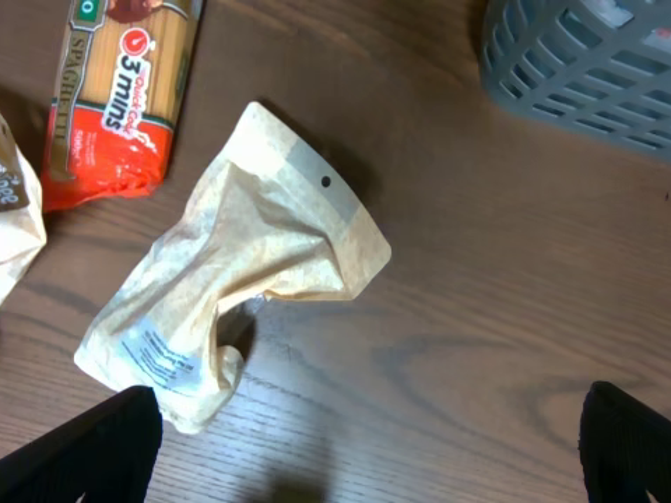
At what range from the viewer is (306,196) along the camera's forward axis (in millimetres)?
313

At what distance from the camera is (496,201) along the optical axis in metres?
0.344

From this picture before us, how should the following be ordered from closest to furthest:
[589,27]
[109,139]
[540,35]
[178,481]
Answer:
[589,27] → [540,35] → [109,139] → [178,481]

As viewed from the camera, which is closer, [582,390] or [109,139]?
[109,139]

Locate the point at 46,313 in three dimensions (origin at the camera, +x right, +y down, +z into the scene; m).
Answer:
(-0.209, 0.045, 0.331)

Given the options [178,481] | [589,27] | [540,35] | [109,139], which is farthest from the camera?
[178,481]

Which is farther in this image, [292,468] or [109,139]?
[292,468]

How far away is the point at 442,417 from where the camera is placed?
1.116ft

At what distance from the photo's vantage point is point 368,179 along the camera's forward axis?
341mm

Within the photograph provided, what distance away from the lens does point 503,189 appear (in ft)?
1.129

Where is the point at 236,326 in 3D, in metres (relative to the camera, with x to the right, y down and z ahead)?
(-0.071, 0.054, 0.332)

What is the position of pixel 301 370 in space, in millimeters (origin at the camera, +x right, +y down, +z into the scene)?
(-25, 89, 337)

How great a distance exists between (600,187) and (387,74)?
18.7cm

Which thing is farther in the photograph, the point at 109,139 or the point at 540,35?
the point at 109,139

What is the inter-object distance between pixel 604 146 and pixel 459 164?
4.59 inches

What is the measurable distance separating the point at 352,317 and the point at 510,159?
0.171 meters

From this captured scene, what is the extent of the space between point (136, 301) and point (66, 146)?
11.1 centimetres

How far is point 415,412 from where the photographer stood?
13.37 inches

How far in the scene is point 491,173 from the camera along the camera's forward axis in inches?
13.54

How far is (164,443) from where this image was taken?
1.093 feet

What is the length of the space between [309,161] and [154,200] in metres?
0.120

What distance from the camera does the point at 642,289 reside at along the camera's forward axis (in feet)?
1.139

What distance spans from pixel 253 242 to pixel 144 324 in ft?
0.288
